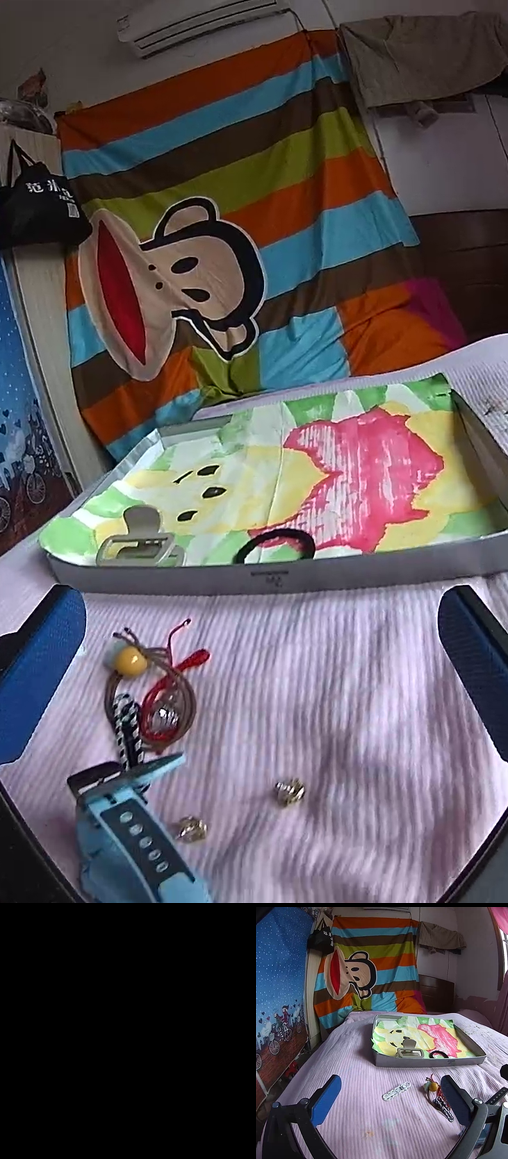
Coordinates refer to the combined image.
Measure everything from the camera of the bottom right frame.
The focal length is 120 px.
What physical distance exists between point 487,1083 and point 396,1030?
0.34m

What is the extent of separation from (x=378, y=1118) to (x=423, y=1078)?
13.0 cm

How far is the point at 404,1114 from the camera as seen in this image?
0.478ft

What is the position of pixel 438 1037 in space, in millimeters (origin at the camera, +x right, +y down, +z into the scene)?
(206, 15, 407)

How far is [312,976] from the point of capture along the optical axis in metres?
1.04

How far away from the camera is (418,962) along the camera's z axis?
150.7 cm

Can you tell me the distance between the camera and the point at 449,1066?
0.853ft

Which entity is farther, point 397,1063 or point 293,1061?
point 293,1061

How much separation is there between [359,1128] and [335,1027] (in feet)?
4.14

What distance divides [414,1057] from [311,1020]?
128.9 centimetres

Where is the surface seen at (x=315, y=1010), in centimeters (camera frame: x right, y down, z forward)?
(-75.9, -27.1, 120.2)

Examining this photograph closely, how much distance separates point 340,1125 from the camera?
0.11 metres

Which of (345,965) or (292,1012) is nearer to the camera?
(292,1012)

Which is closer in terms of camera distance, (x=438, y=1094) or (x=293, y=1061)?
(x=438, y=1094)

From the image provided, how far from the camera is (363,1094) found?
0.17 meters

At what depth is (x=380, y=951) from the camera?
135.0 centimetres

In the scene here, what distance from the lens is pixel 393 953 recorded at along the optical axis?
4.474 ft

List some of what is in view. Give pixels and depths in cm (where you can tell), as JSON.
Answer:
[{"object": "white chain bracelet", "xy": [396, 1090]}, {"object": "tray", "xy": [429, 1062], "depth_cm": 24.8}]
